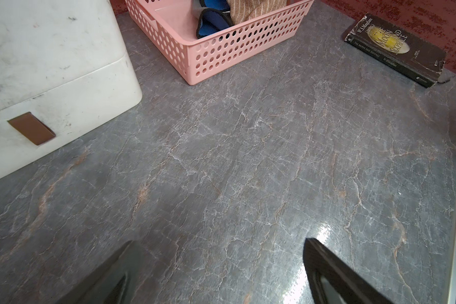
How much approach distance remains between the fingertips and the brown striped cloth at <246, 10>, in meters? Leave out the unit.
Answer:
0.405
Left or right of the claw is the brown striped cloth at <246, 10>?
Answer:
right
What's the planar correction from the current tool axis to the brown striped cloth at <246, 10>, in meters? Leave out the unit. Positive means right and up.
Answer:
0.055, 0.178
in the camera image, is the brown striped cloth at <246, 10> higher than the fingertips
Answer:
yes
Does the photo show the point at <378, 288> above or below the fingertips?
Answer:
below
